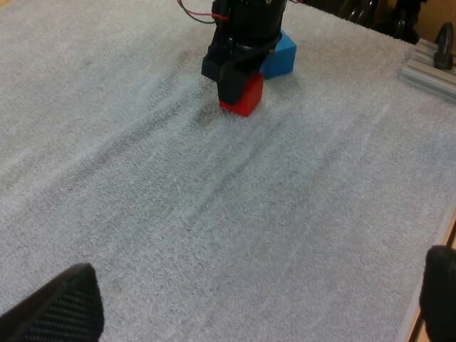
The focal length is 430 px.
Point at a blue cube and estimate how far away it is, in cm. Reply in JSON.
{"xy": [279, 63], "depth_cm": 55.0}
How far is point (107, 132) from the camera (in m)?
0.49
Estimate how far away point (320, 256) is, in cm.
40.8
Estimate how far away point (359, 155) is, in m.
0.48
